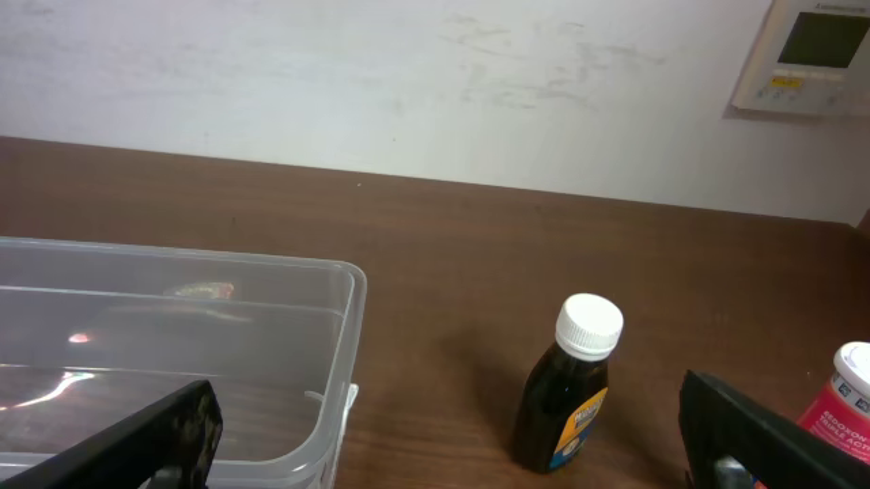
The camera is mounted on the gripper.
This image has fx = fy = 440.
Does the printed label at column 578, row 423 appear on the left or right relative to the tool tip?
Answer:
right
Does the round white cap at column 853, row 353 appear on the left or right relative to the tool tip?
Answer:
right
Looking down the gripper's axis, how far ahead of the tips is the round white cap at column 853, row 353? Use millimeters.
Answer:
64
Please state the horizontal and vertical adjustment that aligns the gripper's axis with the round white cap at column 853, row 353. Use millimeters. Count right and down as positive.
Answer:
(161, 37)
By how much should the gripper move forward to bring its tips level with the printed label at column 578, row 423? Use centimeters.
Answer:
10.5
